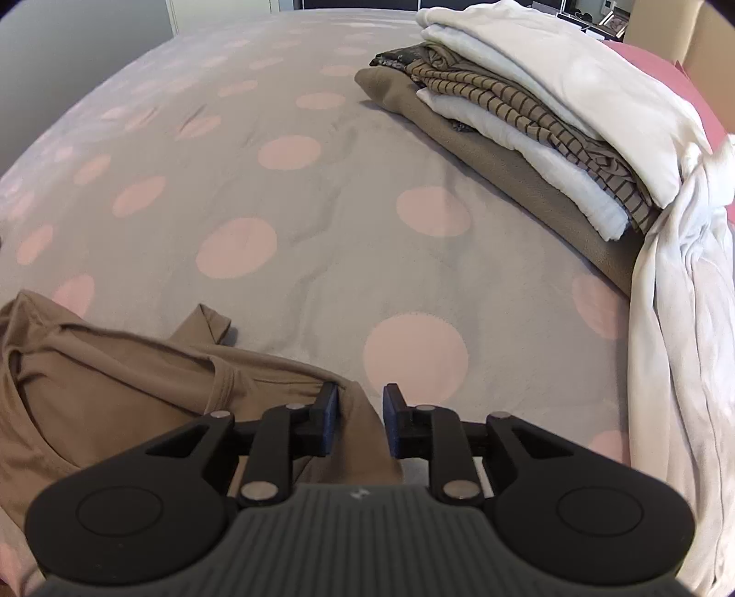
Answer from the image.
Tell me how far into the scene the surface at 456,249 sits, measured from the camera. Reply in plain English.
From the lens, the surface at 456,249 is about 289mm away.

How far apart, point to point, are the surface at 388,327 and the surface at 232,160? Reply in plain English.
Taking depth into account, the surface at 388,327 and the surface at 232,160 are 279mm apart.

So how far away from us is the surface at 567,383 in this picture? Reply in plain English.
The surface at 567,383 lies at roughly 223mm from the camera.

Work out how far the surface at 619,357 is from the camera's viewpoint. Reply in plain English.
The surface at 619,357 appears at a camera distance of 232mm.

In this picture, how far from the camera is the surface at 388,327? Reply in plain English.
The range from the camera to the surface at 388,327 is 249mm.

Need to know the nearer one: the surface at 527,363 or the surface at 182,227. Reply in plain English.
Of the two, the surface at 527,363 and the surface at 182,227, the one nearest the camera is the surface at 527,363.

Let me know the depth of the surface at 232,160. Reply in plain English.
The scene depth at the surface at 232,160 is 360mm.

